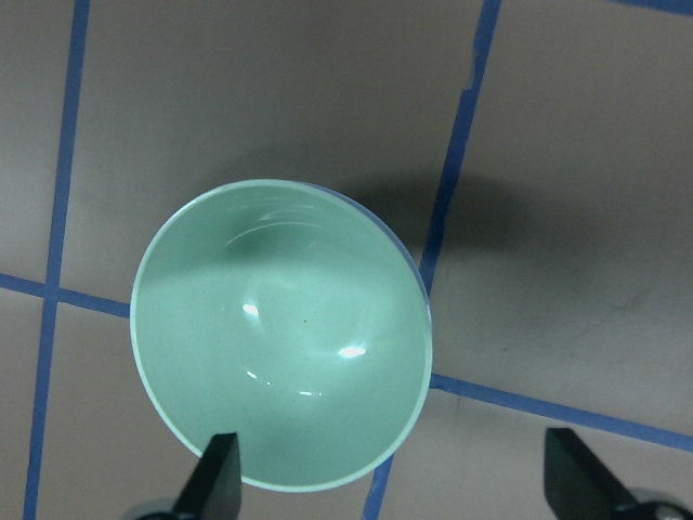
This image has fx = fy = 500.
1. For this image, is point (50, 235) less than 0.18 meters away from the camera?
No.
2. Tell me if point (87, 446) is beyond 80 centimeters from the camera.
No.
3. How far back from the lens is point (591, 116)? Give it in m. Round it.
0.28 meters.
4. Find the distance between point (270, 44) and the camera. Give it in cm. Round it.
29 centimeters.
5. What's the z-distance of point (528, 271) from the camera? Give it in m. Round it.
0.30 meters.
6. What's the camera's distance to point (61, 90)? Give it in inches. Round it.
12 inches.
